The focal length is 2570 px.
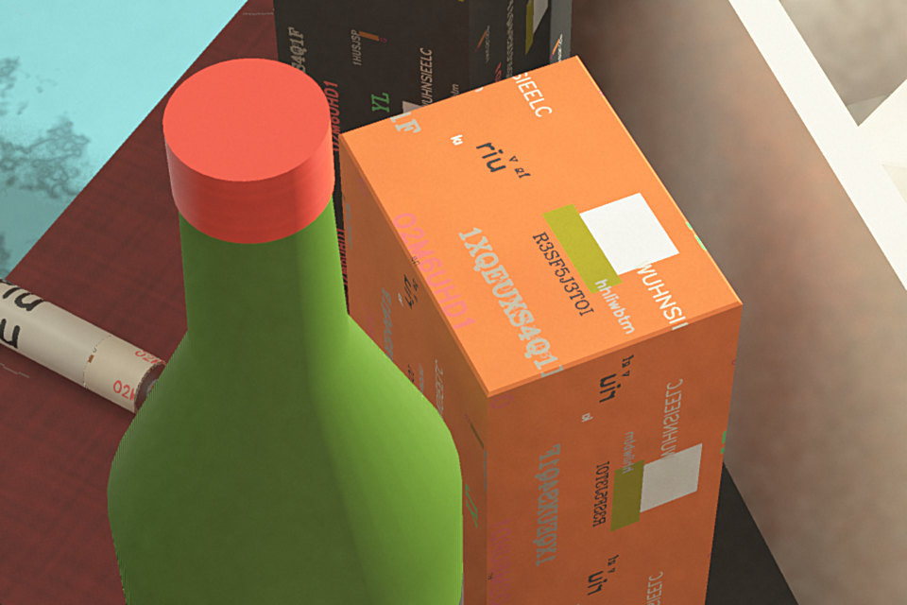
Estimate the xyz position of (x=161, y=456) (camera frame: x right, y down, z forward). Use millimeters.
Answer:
(-59, 31, 522)

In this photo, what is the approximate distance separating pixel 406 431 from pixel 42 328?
0.294 m

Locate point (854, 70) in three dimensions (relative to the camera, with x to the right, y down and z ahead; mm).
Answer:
(133, -77, 856)

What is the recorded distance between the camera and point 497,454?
613 millimetres

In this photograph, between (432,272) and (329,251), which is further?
(432,272)

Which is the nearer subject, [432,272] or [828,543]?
[432,272]

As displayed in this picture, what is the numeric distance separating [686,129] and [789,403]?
0.273 feet

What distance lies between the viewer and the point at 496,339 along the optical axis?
603mm

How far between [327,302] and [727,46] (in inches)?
8.67

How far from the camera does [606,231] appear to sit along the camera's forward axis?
0.624 m

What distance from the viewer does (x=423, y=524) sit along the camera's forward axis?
21.03 inches

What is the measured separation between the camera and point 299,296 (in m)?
0.481

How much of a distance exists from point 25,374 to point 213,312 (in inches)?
13.21

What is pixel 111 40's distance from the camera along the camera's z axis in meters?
1.983

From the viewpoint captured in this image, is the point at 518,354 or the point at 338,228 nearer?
the point at 518,354

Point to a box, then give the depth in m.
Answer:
(549,336), 0.604 m

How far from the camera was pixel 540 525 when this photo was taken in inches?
25.41

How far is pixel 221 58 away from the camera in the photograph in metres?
0.894
